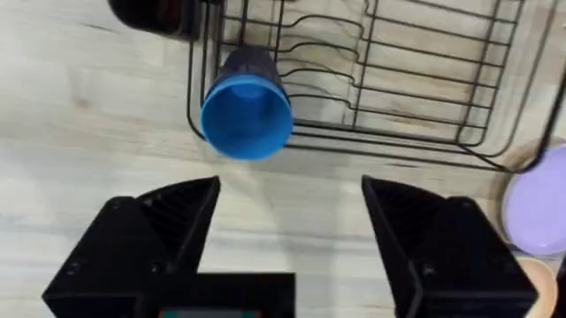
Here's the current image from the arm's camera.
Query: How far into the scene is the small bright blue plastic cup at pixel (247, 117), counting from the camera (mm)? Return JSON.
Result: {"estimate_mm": 332}
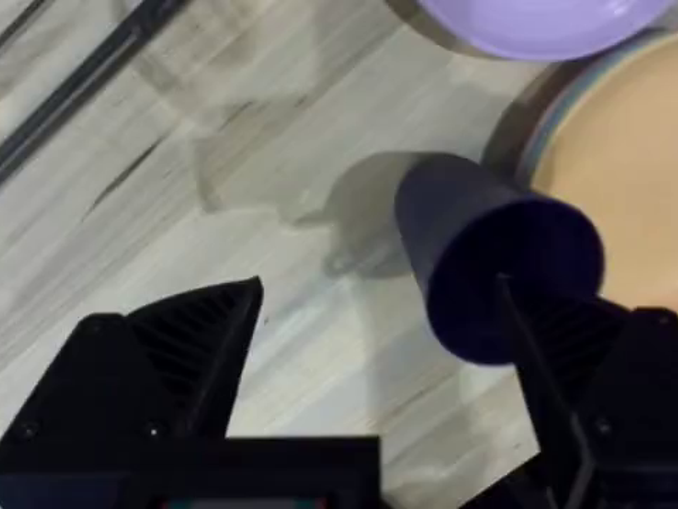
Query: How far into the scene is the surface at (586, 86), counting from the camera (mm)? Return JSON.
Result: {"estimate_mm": 234}
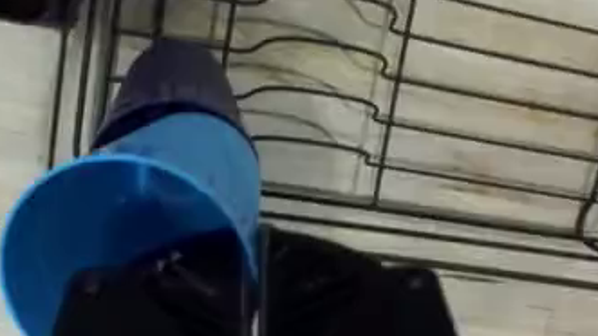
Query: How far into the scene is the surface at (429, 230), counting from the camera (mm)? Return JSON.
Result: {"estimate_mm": 454}
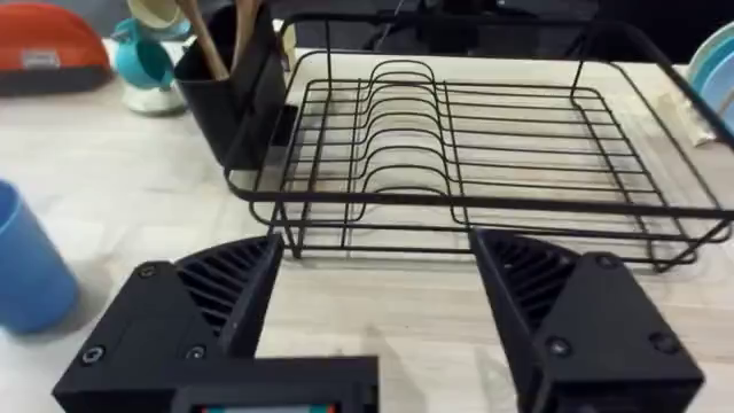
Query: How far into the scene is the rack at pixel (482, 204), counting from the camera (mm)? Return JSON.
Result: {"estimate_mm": 289}
